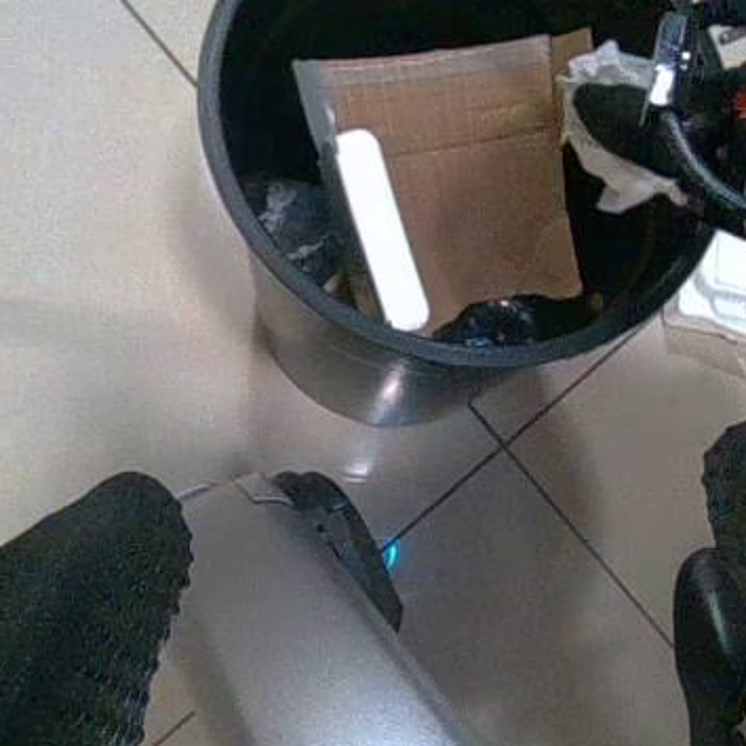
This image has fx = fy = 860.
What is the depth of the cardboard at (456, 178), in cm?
48.8
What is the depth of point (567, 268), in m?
0.536
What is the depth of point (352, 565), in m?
0.303
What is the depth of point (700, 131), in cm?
32.1
